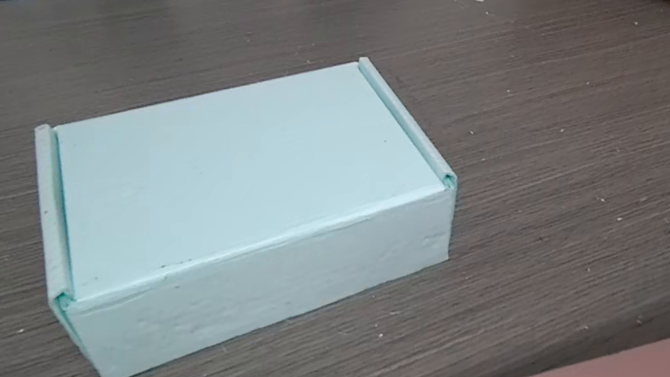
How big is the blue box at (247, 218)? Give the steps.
Actual size ≈ 15.4 cm
Opposite edges: (45, 261), (455, 175)
Size in the image = √((455 - 45)² + (261 - 175)²) = 419 px
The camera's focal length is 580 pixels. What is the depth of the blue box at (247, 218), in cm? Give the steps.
Distance from the camera = focal length · actual size / size in the image = 580 · 15.4 / 419 = 21.3 cm
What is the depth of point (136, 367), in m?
0.219
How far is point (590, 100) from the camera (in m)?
0.359
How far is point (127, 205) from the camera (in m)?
0.222
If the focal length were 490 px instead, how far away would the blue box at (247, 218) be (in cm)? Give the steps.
Distance from the camera = focal length · actual size / size in the image = 490 · 15.4 / 419 = 18.0 cm
